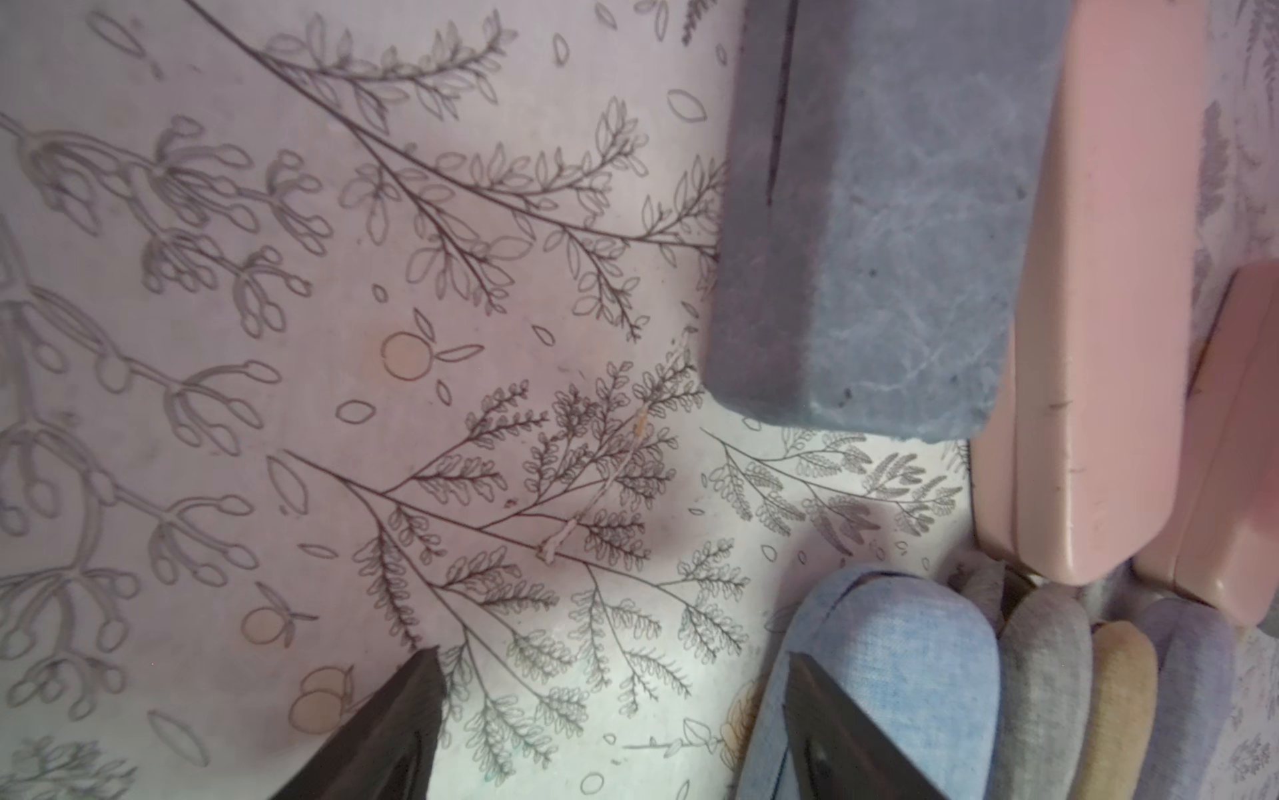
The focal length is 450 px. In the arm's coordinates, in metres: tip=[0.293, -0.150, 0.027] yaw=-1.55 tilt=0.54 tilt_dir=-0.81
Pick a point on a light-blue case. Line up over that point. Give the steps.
Light-blue case: pixel (891, 666)
Going straight down, the gripper lands at: (596, 620)
Gap right in the image ≈ 0.066 m
Gap up in the image ≈ -0.010 m
Image right, in the arm's axes = (cos(yaw), sin(yaw)) = (cos(-1.55), sin(-1.55)) = (0.021, -1.000)
Image up, in the arm's axes = (-sin(yaw), cos(yaw)) = (1.000, 0.021)
Move = gap right × image right + gap up × image up = 0.066 × (0.021, -1.000) + (-0.010) × (1.000, 0.021) = (-0.009, -0.066) m
New position = tip + move = (0.293, -0.150) + (-0.009, -0.066) = (0.284, -0.216) m
Distance to move = √((-0.009)² + (-0.066)²) = 0.067 m
Lined up to begin with (within 0.02 m)? 0.067 ≥ 0.02, so no
